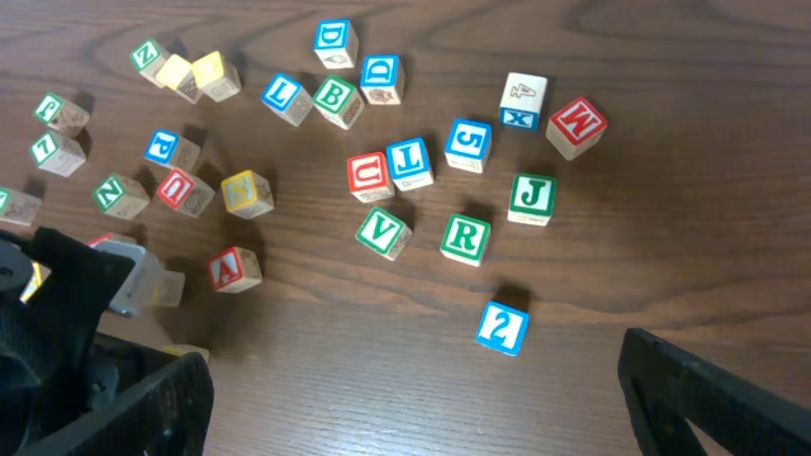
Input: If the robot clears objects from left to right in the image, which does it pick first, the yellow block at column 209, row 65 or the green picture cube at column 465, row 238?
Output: the yellow block
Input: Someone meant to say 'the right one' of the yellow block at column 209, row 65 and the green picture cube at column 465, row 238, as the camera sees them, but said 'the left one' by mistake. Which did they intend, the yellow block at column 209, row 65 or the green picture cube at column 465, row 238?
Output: the green picture cube
